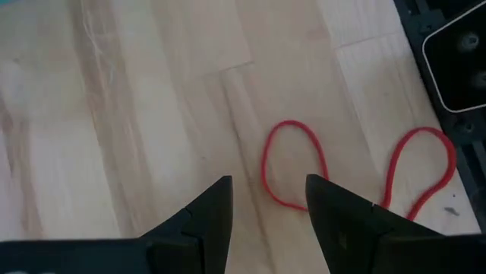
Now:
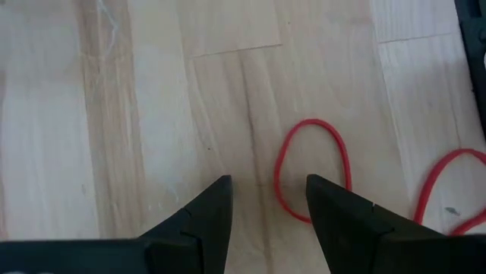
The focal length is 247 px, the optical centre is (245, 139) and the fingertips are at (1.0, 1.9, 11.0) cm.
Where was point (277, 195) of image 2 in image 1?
[266, 188]
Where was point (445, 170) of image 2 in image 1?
[405, 147]
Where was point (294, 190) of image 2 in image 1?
[279, 182]
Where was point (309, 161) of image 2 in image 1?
[290, 156]
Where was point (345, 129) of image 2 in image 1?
[316, 125]
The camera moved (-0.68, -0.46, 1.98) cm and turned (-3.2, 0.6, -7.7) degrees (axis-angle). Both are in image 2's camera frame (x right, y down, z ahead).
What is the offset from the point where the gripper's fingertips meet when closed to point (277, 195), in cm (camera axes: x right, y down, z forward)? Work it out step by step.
Match in image 1: (266, 188)
Lens distortion: small
With the camera's turn undone = (266, 188) rotated by (3.2, -0.6, 7.7) degrees = (257, 176)
Shift in x = 257 − 277 = -20 px
Pixels from centre = 257 − 245 = 12 px
Depth = (focal length × move right − pixels from centre × move ahead) / shift = (247 × (-0.68) − 12 × 1.98) / (-20) = (-167.96 − 23.76) / (-20) = -191.72 / (-20) = 9.6 cm
Right of the camera = (x − centre x) × depth / focal length = (277 − 245) × 9.6 / 247 = 1.2 cm
Down from the camera = (y − centre y) × depth / focal length = (195 − 139) × 9.6 / 247 = 2.2 cm
From the fingertips = (right, down, depth) − fingertips = (1.2, 2.2, 9.6) − (1.0, 1.9, 11.0) = (0.2, 0.3, -1.4) cm
Would closing now pinch that exact spot? yes
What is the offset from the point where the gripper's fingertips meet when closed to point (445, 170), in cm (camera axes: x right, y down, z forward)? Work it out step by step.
Match in image 1: (405, 147)
Lens distortion: small
With the camera's turn undone = (405, 147) rotated by (3.2, -0.6, 7.7) degrees = (399, 154)
Shift in x = 399 − 445 = -46 px
Pixels from centre = 399 − 245 = 154 px
Depth = (focal length × move right − pixels from centre × move ahead) / shift = (247 × (-0.68) − 154 × 1.98) / (-46) = (-167.96 − 304.92) / (-46) = -472.88 / (-46) = 10.3 cm
Right of the camera ≈ 8.5 cm
Down from the camera ≈ 1.3 cm
From the fingertips = (right, down, depth) − fingertips = (8.5, 1.3, 10.3) − (1.0, 1.9, 11.0) = (7.5, -0.6, -0.7) cm
Would closing now pinch that exact spot? no
